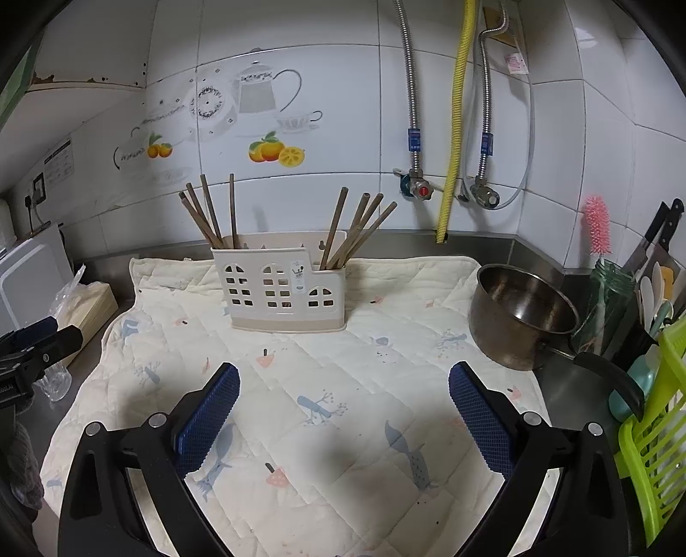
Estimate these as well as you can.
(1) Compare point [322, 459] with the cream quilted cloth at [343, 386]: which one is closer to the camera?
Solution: In this photo, of point [322, 459] and the cream quilted cloth at [343, 386], the one closer to the camera is point [322, 459].
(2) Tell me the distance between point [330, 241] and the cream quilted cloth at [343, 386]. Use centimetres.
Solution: The cream quilted cloth at [343, 386] lies at a distance from point [330, 241] of about 18.1 cm.
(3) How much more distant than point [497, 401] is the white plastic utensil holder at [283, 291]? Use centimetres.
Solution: The extra depth of the white plastic utensil holder at [283, 291] over point [497, 401] is 29.7 cm.
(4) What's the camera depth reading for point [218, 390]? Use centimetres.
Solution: The range from the camera to point [218, 390] is 8.8 cm.
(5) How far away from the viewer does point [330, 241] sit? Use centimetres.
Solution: Looking through the camera, point [330, 241] is about 32.1 cm away.
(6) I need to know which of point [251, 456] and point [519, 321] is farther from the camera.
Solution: Of point [251, 456] and point [519, 321], the more distant from the viewpoint is point [519, 321].
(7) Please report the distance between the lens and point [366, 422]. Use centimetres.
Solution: Looking through the camera, point [366, 422] is about 27.1 cm away.
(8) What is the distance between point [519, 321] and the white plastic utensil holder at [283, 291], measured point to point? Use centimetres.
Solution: Going straight from point [519, 321] to the white plastic utensil holder at [283, 291] covers 32.3 cm.
